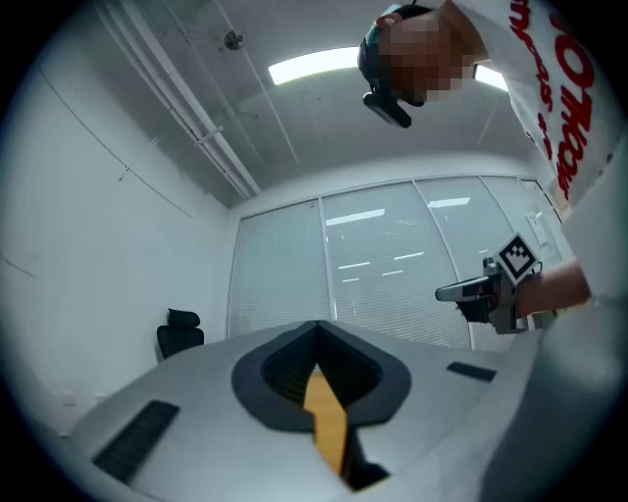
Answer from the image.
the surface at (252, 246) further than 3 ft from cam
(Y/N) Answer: Y
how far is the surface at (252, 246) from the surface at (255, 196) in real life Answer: 2.6 ft
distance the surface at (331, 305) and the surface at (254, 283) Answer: 2.5 ft
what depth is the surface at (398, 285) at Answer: 3.5 ft
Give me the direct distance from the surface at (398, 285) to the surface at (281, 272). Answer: 3.4 ft
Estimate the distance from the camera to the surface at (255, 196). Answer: 6.3 ft
